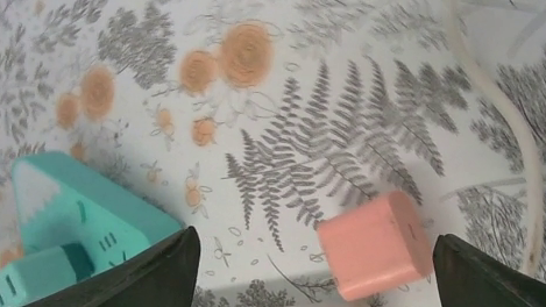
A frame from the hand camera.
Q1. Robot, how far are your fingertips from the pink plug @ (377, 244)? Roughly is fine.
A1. 7 cm

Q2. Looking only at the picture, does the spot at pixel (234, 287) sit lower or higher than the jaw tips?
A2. lower

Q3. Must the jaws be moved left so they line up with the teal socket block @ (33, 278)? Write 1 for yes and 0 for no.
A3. 1

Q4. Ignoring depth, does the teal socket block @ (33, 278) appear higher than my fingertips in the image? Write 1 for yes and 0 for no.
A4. 0

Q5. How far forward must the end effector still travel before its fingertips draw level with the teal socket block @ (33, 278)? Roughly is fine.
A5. 5 cm

